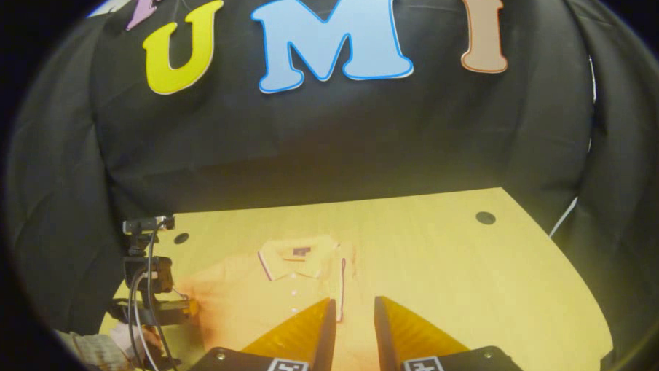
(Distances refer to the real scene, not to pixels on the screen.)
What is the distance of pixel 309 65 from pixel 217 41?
26.5 cm

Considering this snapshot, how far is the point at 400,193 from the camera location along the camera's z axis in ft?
2.109

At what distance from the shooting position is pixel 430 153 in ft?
1.858

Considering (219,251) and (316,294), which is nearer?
(316,294)

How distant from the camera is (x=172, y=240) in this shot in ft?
1.969

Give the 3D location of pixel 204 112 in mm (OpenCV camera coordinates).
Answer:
(-338, -224, 540)

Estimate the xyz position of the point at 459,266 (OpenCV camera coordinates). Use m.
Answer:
(0.248, 0.176, 0.377)

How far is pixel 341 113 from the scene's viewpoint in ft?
1.724

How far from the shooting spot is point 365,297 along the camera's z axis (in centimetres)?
36.0

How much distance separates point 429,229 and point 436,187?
18.1cm

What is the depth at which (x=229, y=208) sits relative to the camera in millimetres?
721

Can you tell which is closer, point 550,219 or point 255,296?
point 255,296

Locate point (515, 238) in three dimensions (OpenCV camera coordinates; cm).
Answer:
(41.7, 13.1, 39.4)

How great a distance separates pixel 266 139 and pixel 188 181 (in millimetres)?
326

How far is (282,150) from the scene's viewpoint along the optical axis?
1.945 ft

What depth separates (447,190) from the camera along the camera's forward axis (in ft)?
2.052

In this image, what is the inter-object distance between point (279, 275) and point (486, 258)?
16.70 inches

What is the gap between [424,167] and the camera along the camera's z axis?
0.591 m

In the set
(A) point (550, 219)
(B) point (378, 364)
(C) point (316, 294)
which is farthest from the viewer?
(A) point (550, 219)

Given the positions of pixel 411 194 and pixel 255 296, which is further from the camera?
pixel 411 194

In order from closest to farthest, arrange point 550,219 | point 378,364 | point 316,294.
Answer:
point 378,364, point 316,294, point 550,219

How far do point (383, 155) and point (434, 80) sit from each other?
0.252 meters

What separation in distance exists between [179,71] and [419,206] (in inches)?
30.94
